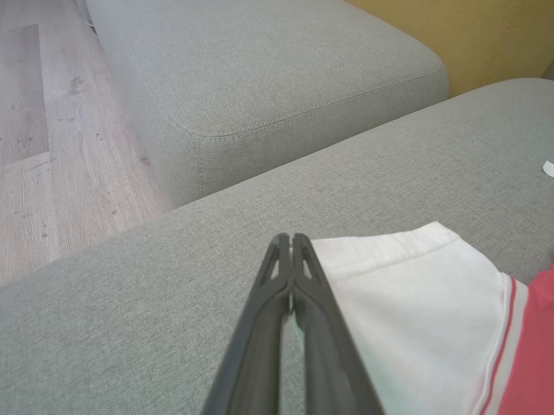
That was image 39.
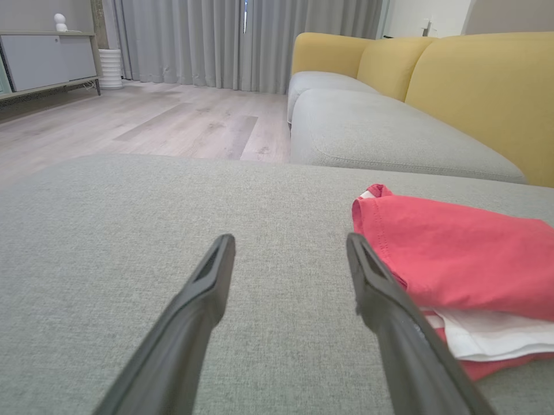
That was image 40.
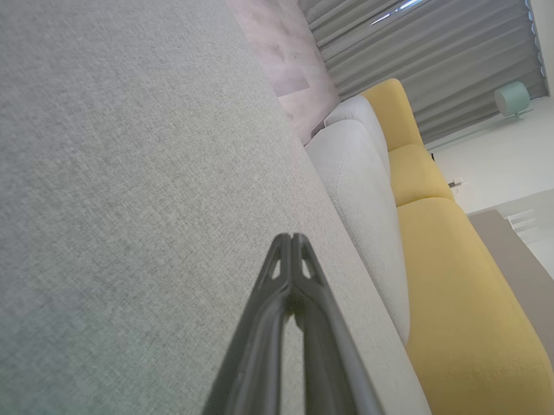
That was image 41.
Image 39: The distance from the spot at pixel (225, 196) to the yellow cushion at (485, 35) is 58.8 centimeters.
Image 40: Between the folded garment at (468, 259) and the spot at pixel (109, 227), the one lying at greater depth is the spot at pixel (109, 227).
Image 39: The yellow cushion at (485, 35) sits 50.6 centimeters from the camera.
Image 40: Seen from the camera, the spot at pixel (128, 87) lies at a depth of 304.0 centimeters.
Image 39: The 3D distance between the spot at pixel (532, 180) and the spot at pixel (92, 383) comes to 38.4 centimeters.
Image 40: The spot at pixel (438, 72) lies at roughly 122.1 centimeters from the camera.
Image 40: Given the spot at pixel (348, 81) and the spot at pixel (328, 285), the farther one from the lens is the spot at pixel (348, 81).
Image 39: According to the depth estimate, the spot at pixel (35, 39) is 138.2 centimeters from the camera.
